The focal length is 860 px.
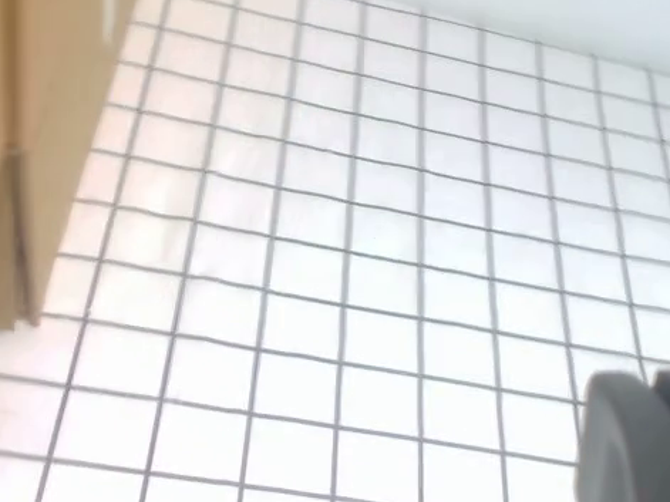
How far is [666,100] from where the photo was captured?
2.300ft

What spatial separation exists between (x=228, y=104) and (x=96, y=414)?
0.24m

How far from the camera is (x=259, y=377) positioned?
474 millimetres

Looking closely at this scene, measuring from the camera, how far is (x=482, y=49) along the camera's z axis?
68.2 cm

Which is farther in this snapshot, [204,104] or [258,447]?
[204,104]

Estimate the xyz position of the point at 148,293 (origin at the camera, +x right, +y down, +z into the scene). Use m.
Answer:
(-0.106, 0.024, 0.487)

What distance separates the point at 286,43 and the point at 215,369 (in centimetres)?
27.2

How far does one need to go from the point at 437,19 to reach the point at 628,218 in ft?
0.71

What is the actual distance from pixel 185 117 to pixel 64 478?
0.829ft

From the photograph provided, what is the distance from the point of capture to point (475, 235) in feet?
1.88

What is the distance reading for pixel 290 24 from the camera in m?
0.65

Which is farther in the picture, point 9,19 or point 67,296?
point 67,296

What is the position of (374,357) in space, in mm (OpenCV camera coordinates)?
(23, 62, 499)

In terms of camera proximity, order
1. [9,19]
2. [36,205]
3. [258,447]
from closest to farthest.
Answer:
[9,19]
[36,205]
[258,447]

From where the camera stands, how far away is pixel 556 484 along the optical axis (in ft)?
1.57

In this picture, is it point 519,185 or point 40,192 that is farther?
point 519,185

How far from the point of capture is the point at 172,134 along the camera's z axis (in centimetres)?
55.8

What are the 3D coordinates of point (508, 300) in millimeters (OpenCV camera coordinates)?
(110, 32, 547)

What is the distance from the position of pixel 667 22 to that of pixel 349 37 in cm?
24.9

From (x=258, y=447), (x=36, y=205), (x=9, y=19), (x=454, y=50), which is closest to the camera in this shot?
(x=9, y=19)

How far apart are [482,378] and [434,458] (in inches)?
2.46

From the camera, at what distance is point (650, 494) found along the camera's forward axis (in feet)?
0.27

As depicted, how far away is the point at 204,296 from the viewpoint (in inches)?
19.48
